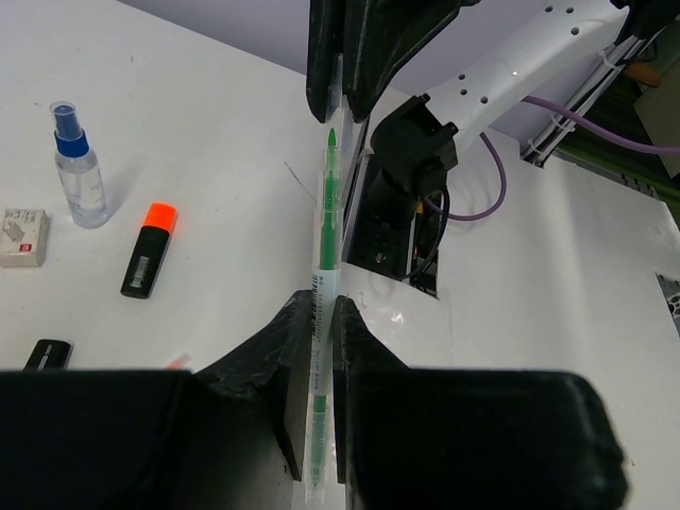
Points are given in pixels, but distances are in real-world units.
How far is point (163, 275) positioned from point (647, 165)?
10.722 ft

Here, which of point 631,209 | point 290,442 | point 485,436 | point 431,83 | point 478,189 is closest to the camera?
point 485,436

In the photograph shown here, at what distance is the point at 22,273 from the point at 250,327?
7.99 inches

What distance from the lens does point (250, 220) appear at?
472 mm

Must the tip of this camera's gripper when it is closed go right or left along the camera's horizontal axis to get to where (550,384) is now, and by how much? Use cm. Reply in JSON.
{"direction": "right", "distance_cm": 2.4}

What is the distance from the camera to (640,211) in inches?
29.77

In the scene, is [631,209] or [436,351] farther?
[631,209]

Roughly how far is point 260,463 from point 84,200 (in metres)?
0.395

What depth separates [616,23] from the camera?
15.16 inches

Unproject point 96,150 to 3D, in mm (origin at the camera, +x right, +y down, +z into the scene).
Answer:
(-272, -121, 462)

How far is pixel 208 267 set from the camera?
0.422m

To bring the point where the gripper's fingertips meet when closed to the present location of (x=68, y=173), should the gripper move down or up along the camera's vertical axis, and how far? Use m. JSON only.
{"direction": "up", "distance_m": 0.088}

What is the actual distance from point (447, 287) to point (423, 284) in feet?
0.113

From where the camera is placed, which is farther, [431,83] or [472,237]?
[431,83]

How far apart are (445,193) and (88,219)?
360mm

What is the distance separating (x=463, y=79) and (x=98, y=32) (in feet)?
1.665

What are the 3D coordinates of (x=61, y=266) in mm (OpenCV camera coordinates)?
(-254, 7, 376)

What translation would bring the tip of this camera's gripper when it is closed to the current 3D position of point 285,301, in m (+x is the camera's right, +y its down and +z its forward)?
(-0.050, 0.027, 0.279)

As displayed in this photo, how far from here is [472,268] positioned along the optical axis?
1.775 ft

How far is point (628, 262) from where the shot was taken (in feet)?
2.143

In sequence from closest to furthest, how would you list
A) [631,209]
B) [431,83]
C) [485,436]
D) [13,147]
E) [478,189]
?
1. [485,436]
2. [13,147]
3. [478,189]
4. [431,83]
5. [631,209]

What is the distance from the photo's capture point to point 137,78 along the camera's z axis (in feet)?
1.800

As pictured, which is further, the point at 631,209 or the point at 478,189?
the point at 631,209

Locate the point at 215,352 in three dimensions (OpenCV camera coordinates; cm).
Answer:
(-11.3, 8.4, 37.6)

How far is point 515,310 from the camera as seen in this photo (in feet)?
1.711

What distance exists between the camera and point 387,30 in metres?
0.141

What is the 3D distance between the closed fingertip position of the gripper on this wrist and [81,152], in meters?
0.300
